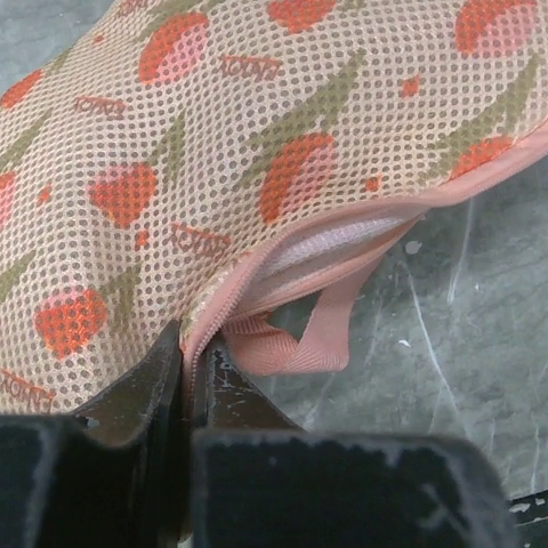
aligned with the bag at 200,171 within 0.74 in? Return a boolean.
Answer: false
